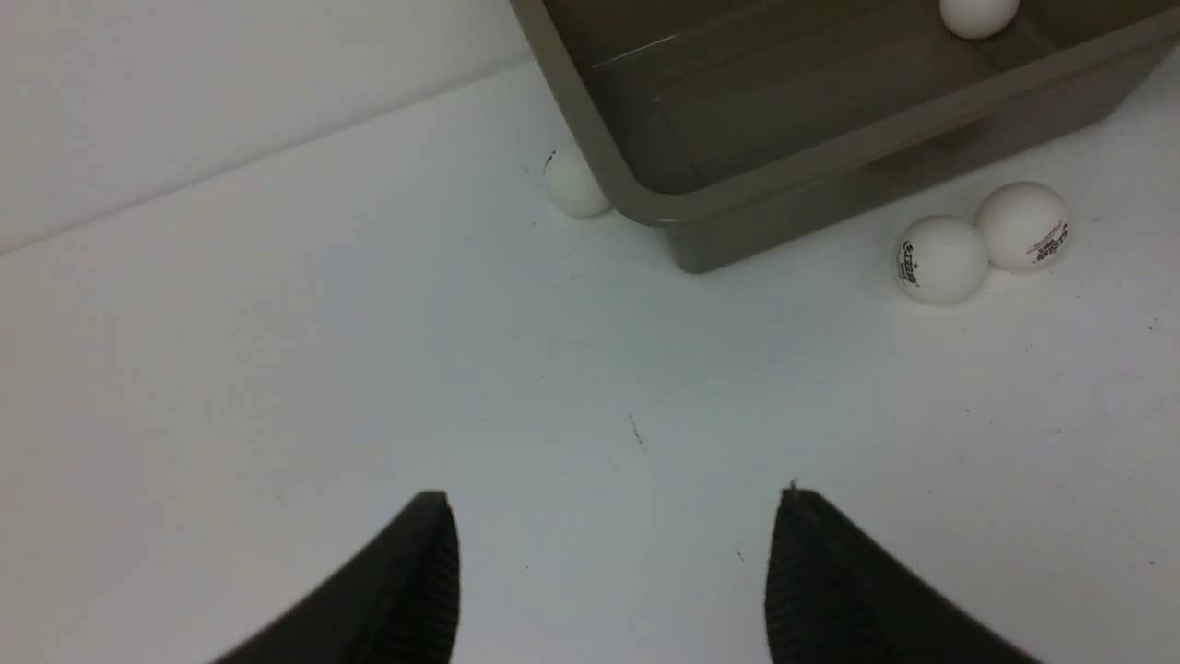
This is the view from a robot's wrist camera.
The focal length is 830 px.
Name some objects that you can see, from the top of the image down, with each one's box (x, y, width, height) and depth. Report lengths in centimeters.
1. dark brown box: [513, 0, 667, 272]; 46.6 cm
2. white ping pong ball: [544, 140, 65, 78]; 43.0 cm
3. white ping pong ball: [976, 182, 94, 90]; 37.2 cm
4. white ping pong ball: [895, 215, 93, 90]; 36.8 cm

